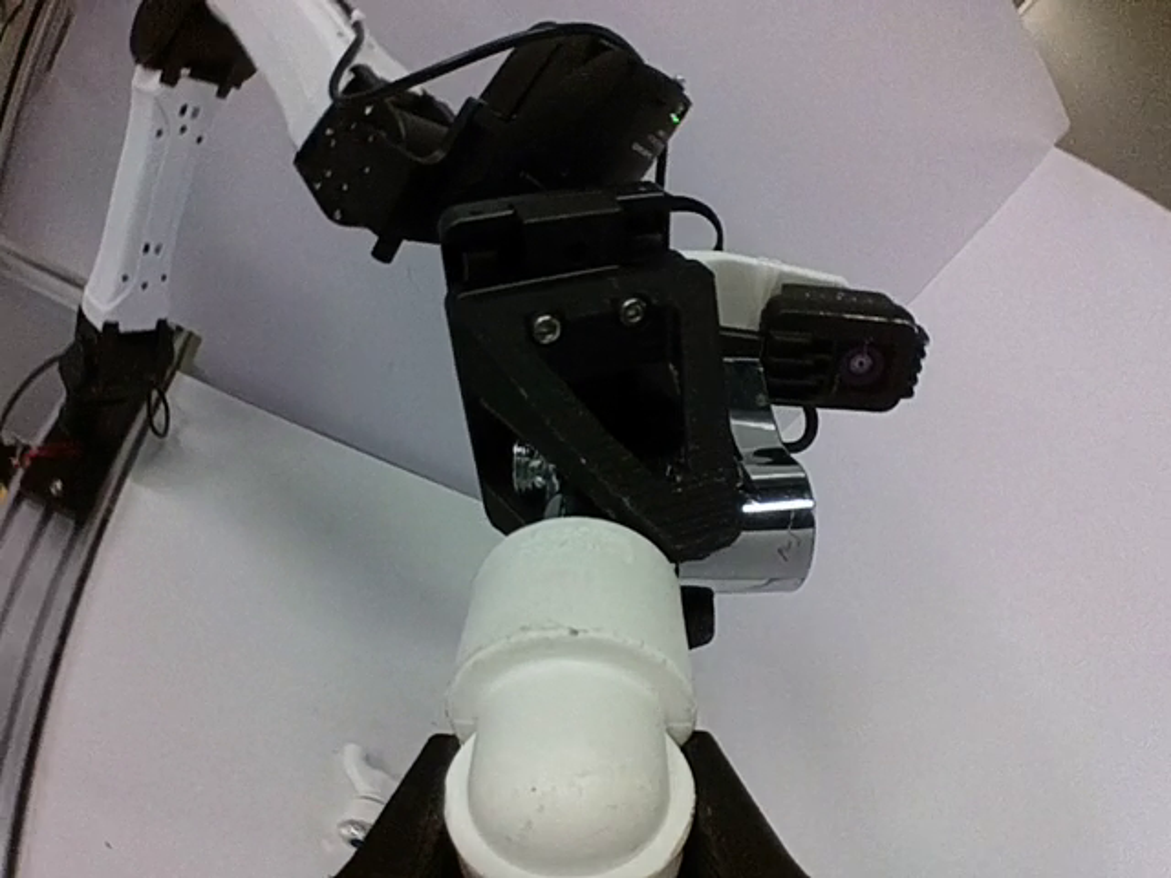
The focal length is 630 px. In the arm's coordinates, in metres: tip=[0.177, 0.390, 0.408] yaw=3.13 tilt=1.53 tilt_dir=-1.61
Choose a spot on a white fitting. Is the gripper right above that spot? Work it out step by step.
White fitting: pixel (571, 695)
Where the gripper would land: (586, 755)
Offset right in the image ≈ -0.017 m
Offset up in the image ≈ -0.006 m (measured parallel to the ground, though from here the point appears above the landing spot)
Image right, in the arm's axes = (cos(yaw), sin(yaw)) = (cos(3.13), sin(3.13)) = (-1.000, 0.012)
Image up, in the arm's axes = (-sin(yaw), cos(yaw)) = (-0.012, -1.000)
Move = offset right * image right + offset up * image up = -0.017 * (-1.000, 0.012) + (-0.006) * (-0.012, -1.000) = (0.017, 0.006) m
Target = tip + move = (0.177, 0.390) + (0.017, 0.006) = (0.194, 0.396) m
Distance to move = sqrt(0.017^2 + 0.006^2) = 0.018 m
Lined up (within 0.02 m)? 0.018 < 0.02, so yes
